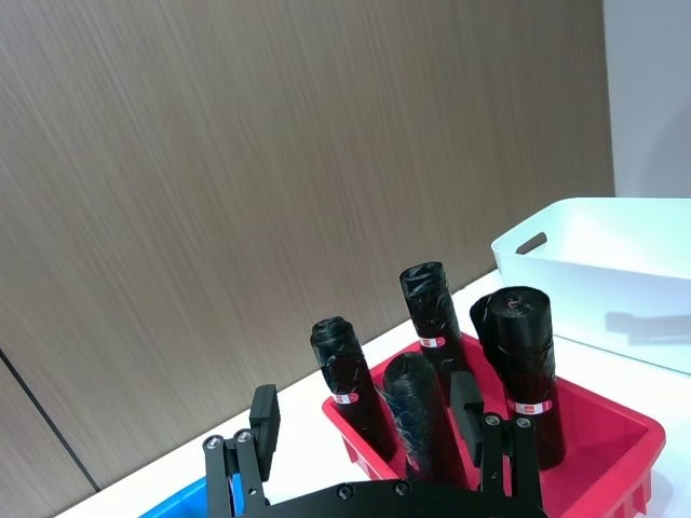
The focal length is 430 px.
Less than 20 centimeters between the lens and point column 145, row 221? No
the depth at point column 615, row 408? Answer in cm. About 32.8 centimeters
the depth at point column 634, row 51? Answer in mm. About 727 millimeters
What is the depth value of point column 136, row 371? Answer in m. About 0.521 meters
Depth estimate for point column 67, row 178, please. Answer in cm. About 45.6 centimeters
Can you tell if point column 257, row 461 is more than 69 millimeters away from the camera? Yes
